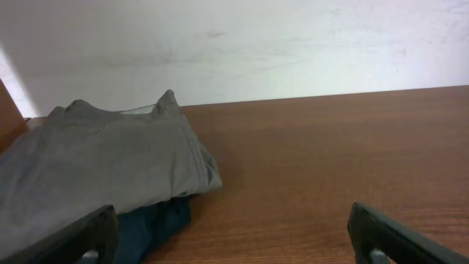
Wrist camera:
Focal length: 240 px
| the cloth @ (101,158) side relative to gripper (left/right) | Left |
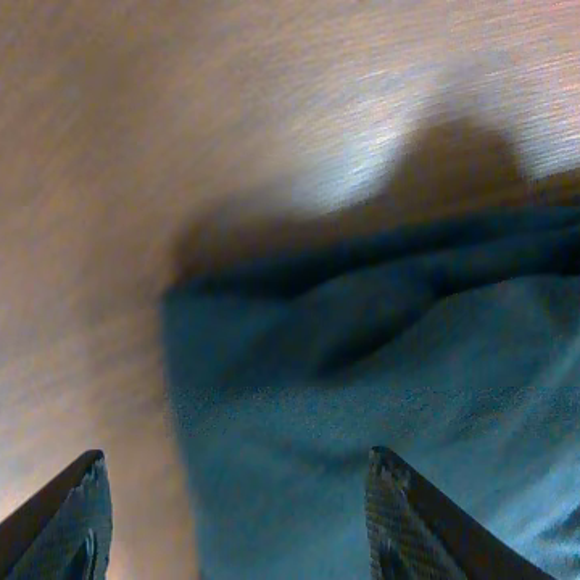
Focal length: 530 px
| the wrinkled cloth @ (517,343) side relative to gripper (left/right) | Right |
